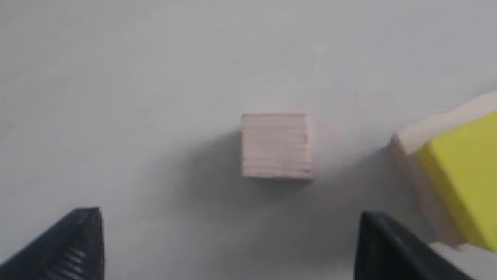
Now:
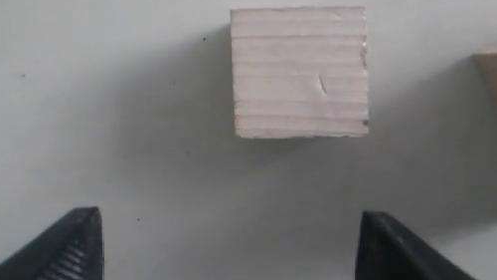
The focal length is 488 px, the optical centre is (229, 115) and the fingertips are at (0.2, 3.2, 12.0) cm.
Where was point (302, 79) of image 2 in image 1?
[276, 148]
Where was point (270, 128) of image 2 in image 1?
[260, 172]
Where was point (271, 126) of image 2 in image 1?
[261, 171]
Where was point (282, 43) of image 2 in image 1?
[267, 130]
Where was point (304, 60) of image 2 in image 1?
[277, 139]
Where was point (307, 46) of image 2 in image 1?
[279, 132]
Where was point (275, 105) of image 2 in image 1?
[262, 160]
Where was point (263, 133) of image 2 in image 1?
[256, 174]
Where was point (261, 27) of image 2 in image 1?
[257, 123]
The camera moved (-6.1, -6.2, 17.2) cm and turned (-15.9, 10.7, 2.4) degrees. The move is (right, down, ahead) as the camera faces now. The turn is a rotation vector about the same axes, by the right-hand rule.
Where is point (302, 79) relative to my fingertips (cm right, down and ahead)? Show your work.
In image 1: (276, 148)
Lens distortion: small
Without the rotation = (276, 148) rotated by (15.9, -10.7, -2.4) degrees = (183, 11)
Disparity in x = 183 - 302 = -119 px
Pixels from centre = 183 - 229 = -46 px
Depth = (focal length · move right - pixels from centre · move ahead) / disparity = (488 · (-6.1) - (-46) · 17.2) / (-119) = (-2976.8 - (-791.2)) / (-119) = -2185.6 / (-119) = 18.4 cm
Right of the camera = (x - centre x) · depth / focal length = (302 - 229) · 18.4 / 488 = 2.8 cm
Down from the camera = (y - centre y) · depth / focal length = (79 - 115) · 18.4 / 488 = -1.4 cm
Offset = (right, down, depth) - fingertips = (2.8, -1.4, 18.4) - (0.2, 3.2, 12.0) = (2.6, -4.6, 6.4) cm
Between the fingers? no
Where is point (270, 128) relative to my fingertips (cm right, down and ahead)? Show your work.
In image 1: (260, 172)
Lens distortion: small
Without the rotation = (260, 172) rotated by (15.9, -10.7, -2.4) degrees = (167, 36)
Disparity in x = 167 - 270 = -103 px
Pixels from centre = 167 - 229 = -62 px
Depth = (focal length · move right - pixels from centre · move ahead) / disparity = (488 · (-6.1) - (-62) · 17.2) / (-103) = (-2976.8 - (-1066.4)) / (-103) = -1910.4 / (-103) = 18.5 cm
Right of the camera = (x - centre x) · depth / focal length = (270 - 229) · 18.5 / 488 = 1.6 cm
Down from the camera = (y - centre y) · depth / focal length = (128 - 115) · 18.5 / 488 = 0.5 cm
Offset = (right, down, depth) - fingertips = (1.6, 0.5, 18.5) - (0.2, 3.2, 12.0) = (1.4, -2.7, 6.5) cm
Between the fingers? no
